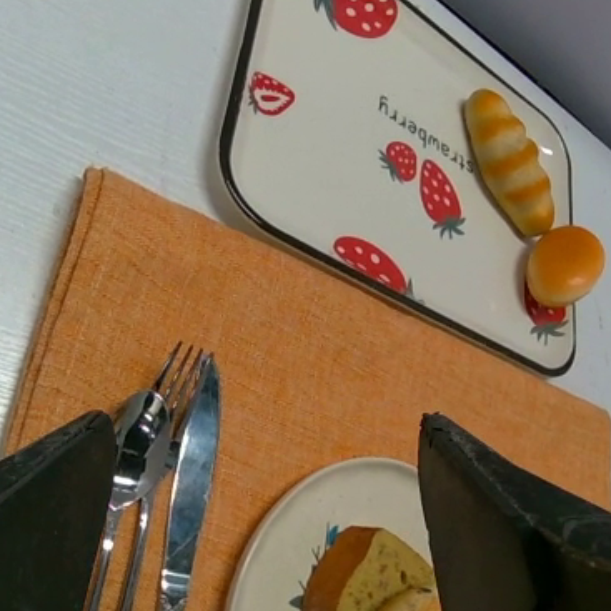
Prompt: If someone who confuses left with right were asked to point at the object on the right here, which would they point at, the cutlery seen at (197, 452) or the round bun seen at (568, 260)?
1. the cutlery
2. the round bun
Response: 1

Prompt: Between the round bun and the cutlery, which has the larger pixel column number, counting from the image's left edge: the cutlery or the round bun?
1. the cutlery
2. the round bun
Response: 2

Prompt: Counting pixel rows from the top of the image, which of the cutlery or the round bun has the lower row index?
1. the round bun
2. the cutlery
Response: 1

